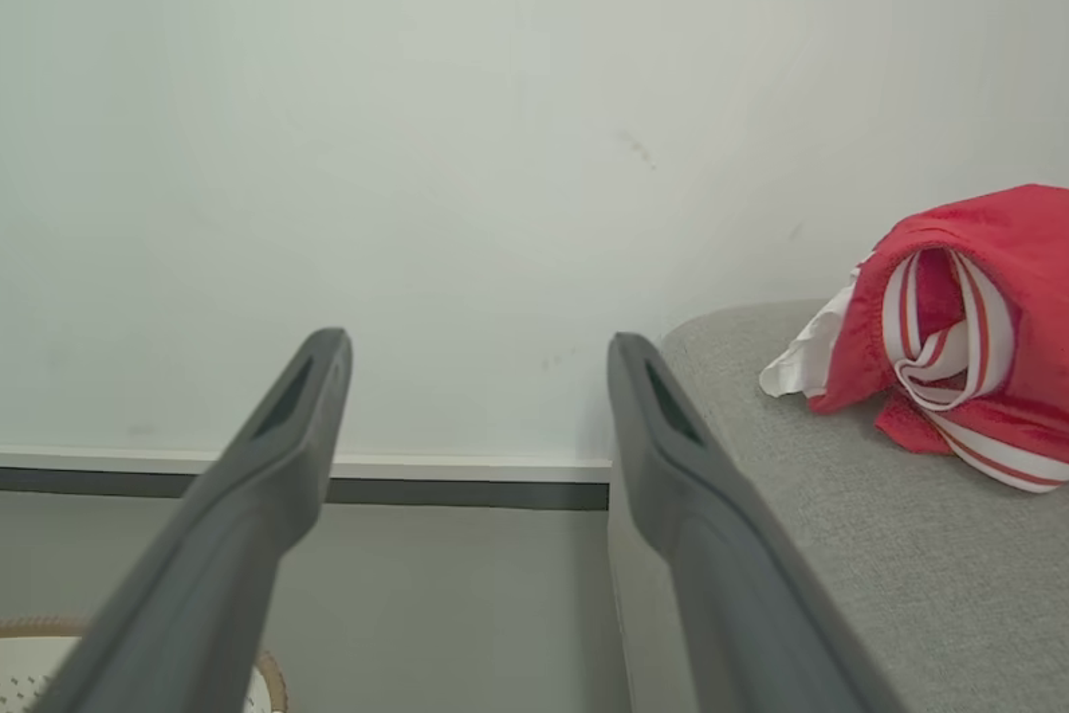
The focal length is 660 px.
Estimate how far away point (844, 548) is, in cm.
29.3
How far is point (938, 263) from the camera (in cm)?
30.3
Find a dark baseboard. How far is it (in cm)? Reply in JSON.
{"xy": [558, 496], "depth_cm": 77.4}
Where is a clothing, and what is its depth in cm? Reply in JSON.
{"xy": [1022, 328], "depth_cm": 26.6}
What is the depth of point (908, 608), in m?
0.259
